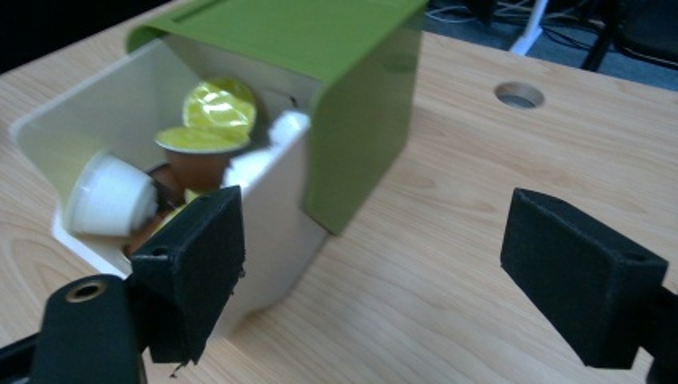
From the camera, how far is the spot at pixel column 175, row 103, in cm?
24.4 cm
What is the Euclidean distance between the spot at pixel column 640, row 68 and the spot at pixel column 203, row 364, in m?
1.907 m
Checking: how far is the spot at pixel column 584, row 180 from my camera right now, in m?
0.285 m
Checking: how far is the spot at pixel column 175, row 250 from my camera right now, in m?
0.064 m
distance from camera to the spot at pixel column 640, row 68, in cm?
142.8 cm
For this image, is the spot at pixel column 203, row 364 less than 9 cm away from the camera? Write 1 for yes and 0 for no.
0
